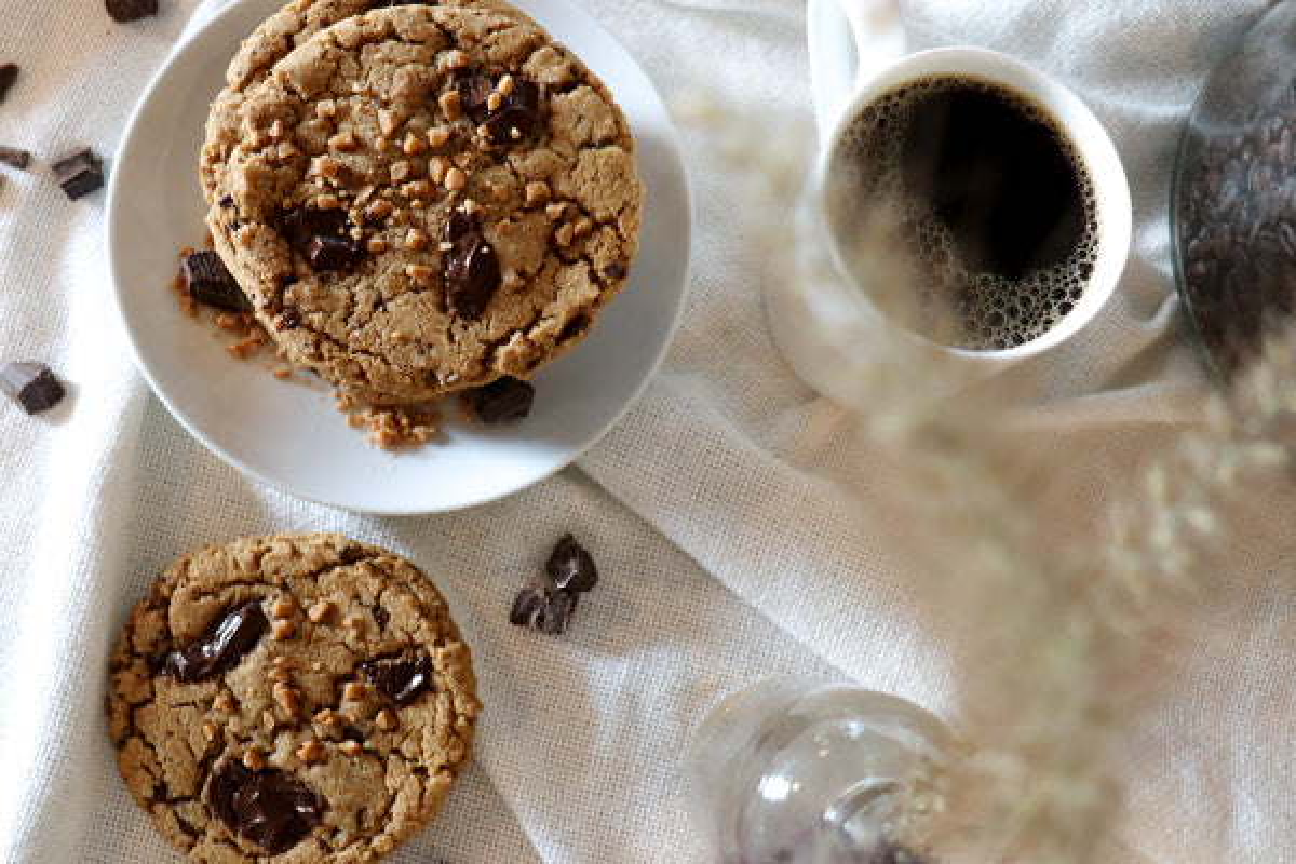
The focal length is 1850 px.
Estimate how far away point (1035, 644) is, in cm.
31.5
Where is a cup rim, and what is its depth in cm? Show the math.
Position in the image: (1068, 124)
Edge pixels: (916, 52), (1109, 299)
Span in pixels = √((1109 - 916)² + (299 - 52)²) = 313 px
Actual span ≈ 8.0 cm
Distance = focal length × actual span / span in pixels = 1850 × 8.0 / 313 = 47.3 cm
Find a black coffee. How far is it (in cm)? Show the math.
Position in the image: (968, 208)
Edge pixels: (875, 100), (1059, 318)
Span in pixels = √((1059 - 875)² + (318 - 100)²) = 285 px
Actual span ≈ 7.4 cm
Distance = focal length × actual span / span in pixels = 1850 × 7.4 / 285 = 48.0 cm
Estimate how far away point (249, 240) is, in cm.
45.6
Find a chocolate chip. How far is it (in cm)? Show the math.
Position in the image: (264, 804)
Edge pixels: (208, 783), (318, 824)
Span in pixels = √((318 - 208)² + (824 - 783)²) = 117 px
Actual span ≈ 3.1 cm
Distance = focal length × actual span / span in pixels = 1850 × 3.1 / 117 = 49.0 cm
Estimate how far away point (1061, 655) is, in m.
0.31
